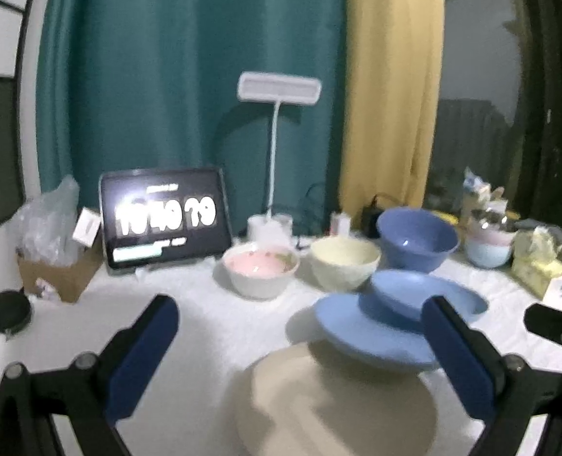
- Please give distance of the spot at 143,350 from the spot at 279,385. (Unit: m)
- ~0.251m
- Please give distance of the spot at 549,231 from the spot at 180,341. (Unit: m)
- ~0.725m
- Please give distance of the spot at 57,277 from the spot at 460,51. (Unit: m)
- ~1.561m
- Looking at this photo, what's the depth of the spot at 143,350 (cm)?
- ~8.4cm
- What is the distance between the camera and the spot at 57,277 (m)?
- ~0.358m
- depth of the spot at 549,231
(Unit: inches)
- ~17.6in
